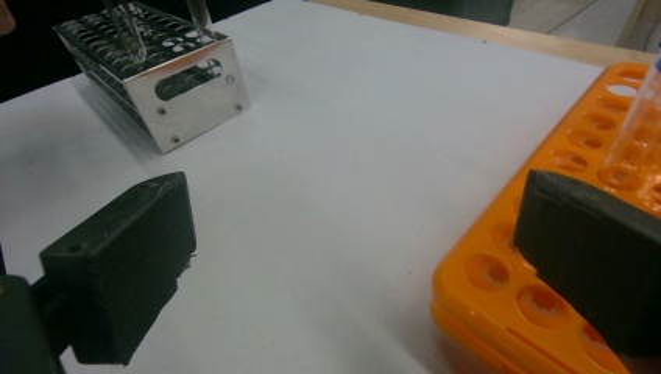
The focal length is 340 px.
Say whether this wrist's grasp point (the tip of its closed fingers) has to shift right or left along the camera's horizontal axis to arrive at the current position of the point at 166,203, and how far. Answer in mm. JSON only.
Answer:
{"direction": "left", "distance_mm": 45}

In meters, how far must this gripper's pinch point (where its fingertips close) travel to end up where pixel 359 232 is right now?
0.115

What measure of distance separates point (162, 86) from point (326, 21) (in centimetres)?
30.8

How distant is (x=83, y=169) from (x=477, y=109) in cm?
36.5

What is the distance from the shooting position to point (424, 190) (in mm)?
244

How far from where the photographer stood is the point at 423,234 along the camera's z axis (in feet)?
0.714

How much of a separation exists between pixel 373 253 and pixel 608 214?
15.5 cm

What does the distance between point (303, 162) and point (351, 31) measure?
10.80 inches

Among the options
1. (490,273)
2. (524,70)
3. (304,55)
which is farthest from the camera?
(304,55)

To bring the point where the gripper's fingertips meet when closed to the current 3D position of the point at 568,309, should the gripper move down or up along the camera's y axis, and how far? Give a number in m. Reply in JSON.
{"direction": "down", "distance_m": 0.041}

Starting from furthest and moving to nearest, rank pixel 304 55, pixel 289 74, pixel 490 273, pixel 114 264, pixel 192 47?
pixel 304 55, pixel 289 74, pixel 192 47, pixel 490 273, pixel 114 264

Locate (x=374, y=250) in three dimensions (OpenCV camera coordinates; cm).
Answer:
(2.8, 4.0, 21.4)

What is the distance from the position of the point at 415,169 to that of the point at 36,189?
327 millimetres

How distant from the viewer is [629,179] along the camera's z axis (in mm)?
168

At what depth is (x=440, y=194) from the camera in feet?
0.788

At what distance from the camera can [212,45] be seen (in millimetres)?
301

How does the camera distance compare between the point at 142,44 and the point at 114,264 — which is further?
the point at 142,44

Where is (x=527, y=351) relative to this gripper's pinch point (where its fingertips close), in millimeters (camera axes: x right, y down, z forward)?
(63, 53, 9)

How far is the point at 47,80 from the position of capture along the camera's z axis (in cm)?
54.4

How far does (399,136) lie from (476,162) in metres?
0.067

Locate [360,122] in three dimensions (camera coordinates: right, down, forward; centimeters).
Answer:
(2.9, -6.0, 31.5)

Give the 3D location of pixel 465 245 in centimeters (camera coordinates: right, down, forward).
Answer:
(6.1, 2.7, 15.4)

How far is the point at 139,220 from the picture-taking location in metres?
0.067

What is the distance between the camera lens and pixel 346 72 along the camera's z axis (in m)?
0.387

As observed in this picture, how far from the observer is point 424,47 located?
408 millimetres

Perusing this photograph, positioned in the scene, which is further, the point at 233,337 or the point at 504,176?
the point at 504,176

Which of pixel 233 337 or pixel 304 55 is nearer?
pixel 233 337
